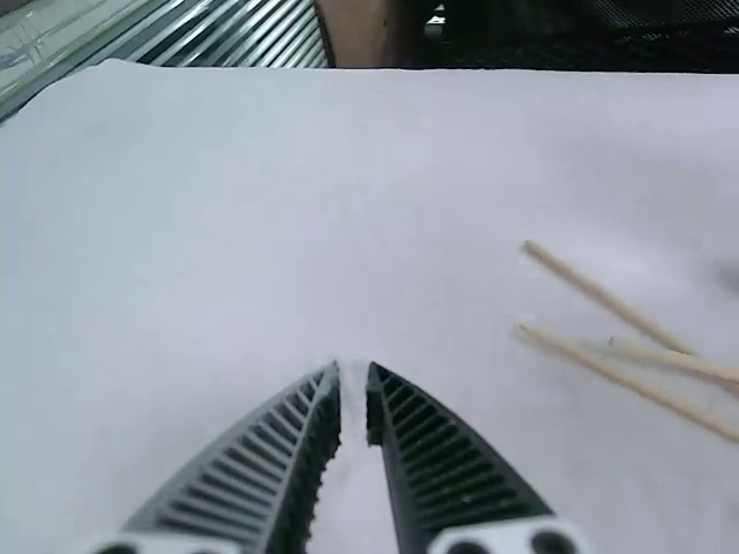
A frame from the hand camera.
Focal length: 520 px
Which lies at the greater depth: the chopsticks located at (612, 300) or the table located at (209, 208)? Answer in a sentence.
Answer:
Between the table located at (209, 208) and the chopsticks located at (612, 300), the one that lies farther from the camera is the table.
How far does the spot at (323, 494) lie from the point of view of this shot? Answer in a sentence.
Answer:
The z-distance from the camera to the spot at (323, 494) is 20.1 centimetres.
distance from camera to the spot at (431, 331)? Answer in a sentence.
Answer:
From the look of it, the spot at (431, 331) is 24.8 centimetres from the camera.
I'd like the distance from the camera to the spot at (21, 299). Tell me briefly.
Answer:
The scene depth at the spot at (21, 299) is 29.9 centimetres.
Report the depth value at the spot at (707, 152). Answer in a sentence.
Answer:
From the lens, the spot at (707, 152) is about 31.5 centimetres away.
The spot at (568, 29) is it farther from camera than the spot at (124, 313)?
Answer:
yes
Give the depth of the spot at (61, 337) relative to the camera. Answer in a sentence.
Answer:
The spot at (61, 337) has a depth from the camera of 27.4 centimetres.
Estimate the distance that separates the spot at (61, 337) and the table located at (209, 208). Reply in plain English.
Answer:
Straight-line distance, the spot at (61, 337) to the table located at (209, 208): 11.5 centimetres.
